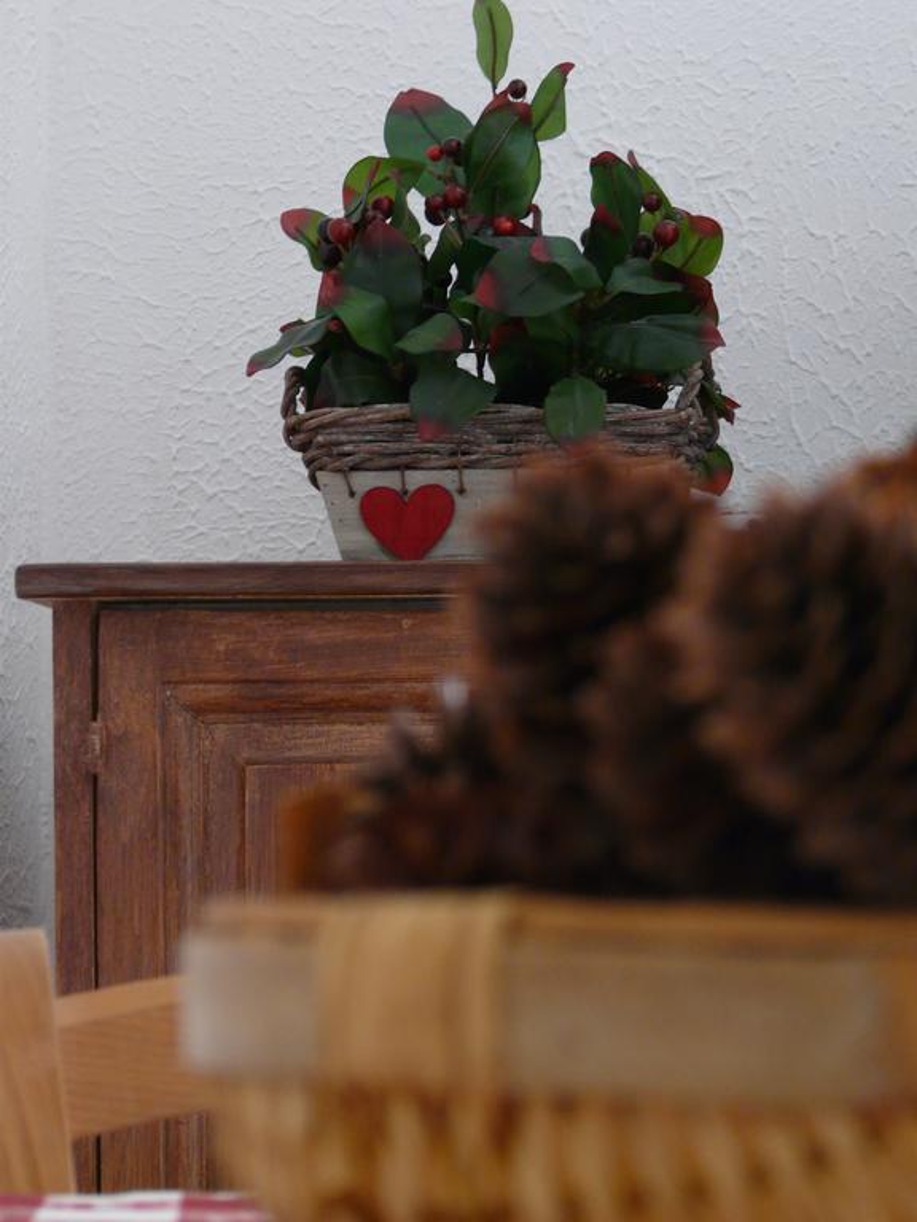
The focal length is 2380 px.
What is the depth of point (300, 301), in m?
1.930
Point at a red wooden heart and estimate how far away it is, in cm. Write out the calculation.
Position in the image: (408, 519)
Opposite edges: (363, 521), (454, 514)
Apparent size = √((454 − 363)² + (521 − 514)²) = 91 px
Real size ≈ 5.6 cm
Depth = focal length × real size / apparent size = 2380 × 5.6 / 91 = 146.5 cm
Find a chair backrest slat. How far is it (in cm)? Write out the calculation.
Position in the image: (123, 1057)
Opposite edges: (123, 985), (124, 1127)
Apparent size = √((124 − 123)² + (1127 − 985)²) = 142 px
Real size ≈ 5.8 cm
Depth = focal length × real size / apparent size = 2380 × 5.8 / 142 = 97.2 cm
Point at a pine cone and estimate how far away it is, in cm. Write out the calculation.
Position in the image: (561, 637)
Opposite edges: (532, 885), (596, 449)
Apparent size = √((596 − 532)² + (885 − 449)²) = 441 px
Real size ≈ 12.1 cm
Depth = focal length × real size / apparent size = 2380 × 12.1 / 441 = 65.3 cm
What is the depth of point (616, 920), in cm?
63.1
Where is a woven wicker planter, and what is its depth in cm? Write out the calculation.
Position in the image: (460, 455)
Opposite edges: (308, 468), (715, 430)
Apparent size = √((715 − 308)² + (468 − 430)²) = 409 px
Real size ≈ 25.3 cm
Depth = focal length × real size / apparent size = 2380 × 25.3 / 409 = 147.2 cm
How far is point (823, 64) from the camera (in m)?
1.915
